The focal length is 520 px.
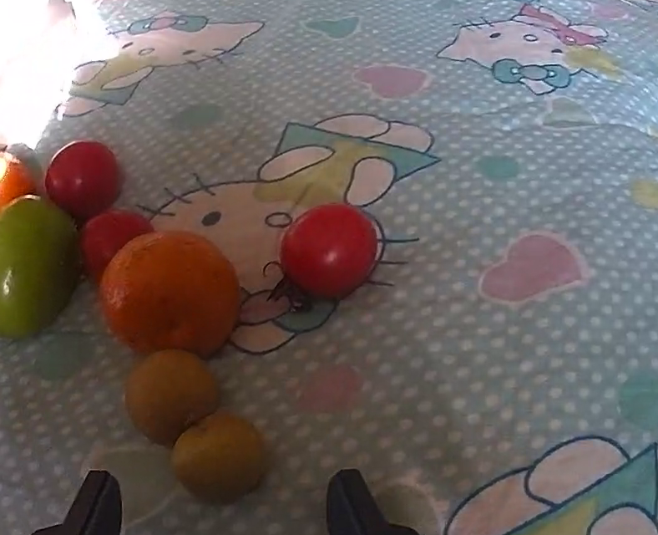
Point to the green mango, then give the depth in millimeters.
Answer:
(22, 266), 148 millimeters

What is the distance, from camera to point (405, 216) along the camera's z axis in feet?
0.596

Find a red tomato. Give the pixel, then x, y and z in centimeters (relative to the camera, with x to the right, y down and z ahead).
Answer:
[329,250], at (0.0, -0.5, 15.4)

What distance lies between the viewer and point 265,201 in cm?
18.9

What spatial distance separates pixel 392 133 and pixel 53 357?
0.514ft

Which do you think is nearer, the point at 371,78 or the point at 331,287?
the point at 331,287

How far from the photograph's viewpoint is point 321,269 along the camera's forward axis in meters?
0.154

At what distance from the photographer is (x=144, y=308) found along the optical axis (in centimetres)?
13.9

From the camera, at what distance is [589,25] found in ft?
0.894

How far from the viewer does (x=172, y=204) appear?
19.1cm

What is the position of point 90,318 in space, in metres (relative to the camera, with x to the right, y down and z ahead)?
(-0.082, 0.016, 0.164)

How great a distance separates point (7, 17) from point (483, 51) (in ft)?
1.034

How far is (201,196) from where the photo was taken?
19.3 cm

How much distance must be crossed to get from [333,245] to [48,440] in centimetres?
10.7

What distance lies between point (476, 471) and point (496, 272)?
0.066 meters

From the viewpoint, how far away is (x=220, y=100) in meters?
0.229

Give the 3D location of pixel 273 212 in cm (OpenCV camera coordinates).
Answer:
(-2.0, -2.0, 18.6)

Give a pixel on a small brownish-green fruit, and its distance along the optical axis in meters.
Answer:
[218, 456], 0.114 meters

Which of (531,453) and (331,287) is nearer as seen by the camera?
(531,453)

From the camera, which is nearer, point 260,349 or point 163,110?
point 260,349
